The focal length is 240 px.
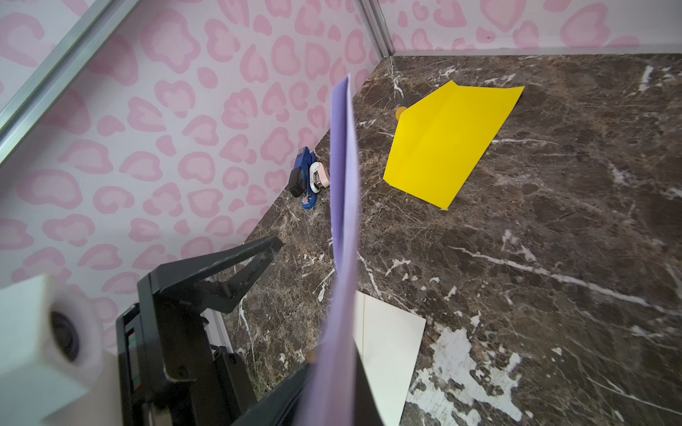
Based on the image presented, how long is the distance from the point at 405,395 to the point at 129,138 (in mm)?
589

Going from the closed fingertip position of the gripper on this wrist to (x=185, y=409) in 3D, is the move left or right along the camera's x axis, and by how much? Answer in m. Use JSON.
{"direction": "left", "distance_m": 0.074}

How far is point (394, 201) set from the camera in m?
0.41

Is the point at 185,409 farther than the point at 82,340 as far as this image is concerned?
Yes

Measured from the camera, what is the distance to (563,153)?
0.31m

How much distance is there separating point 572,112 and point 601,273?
20.8 cm

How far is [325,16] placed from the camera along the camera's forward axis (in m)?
0.53

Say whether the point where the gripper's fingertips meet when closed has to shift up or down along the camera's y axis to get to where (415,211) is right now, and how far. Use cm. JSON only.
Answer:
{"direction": "up", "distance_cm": 5.4}

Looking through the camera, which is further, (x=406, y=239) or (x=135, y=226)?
(x=135, y=226)

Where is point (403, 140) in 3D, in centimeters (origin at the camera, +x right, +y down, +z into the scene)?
(11.6, -12.2, 42.5)

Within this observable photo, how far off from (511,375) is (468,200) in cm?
20.0

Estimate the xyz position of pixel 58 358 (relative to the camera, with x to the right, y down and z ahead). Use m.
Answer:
(-0.078, 0.037, 0.066)

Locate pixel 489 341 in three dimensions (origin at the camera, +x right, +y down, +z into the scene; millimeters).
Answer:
(168, 132, 264)

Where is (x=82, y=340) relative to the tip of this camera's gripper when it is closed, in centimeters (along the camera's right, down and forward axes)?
(-8.4, -1.2, -1.8)

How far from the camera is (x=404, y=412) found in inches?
10.91

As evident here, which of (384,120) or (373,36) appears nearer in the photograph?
(384,120)

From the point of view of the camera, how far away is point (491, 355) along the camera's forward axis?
259mm

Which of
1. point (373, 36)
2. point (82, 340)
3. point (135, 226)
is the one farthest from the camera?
point (373, 36)

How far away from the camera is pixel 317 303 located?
1.325ft

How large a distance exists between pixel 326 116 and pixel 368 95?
0.403ft

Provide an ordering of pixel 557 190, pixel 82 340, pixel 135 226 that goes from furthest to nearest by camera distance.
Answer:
1. pixel 135 226
2. pixel 557 190
3. pixel 82 340

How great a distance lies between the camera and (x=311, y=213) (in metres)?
0.51

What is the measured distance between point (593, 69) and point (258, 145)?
0.60 meters

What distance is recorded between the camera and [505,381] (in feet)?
0.80

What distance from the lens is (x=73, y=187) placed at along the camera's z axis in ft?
1.37

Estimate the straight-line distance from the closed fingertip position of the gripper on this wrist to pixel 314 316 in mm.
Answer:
323

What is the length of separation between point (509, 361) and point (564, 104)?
32.8 cm
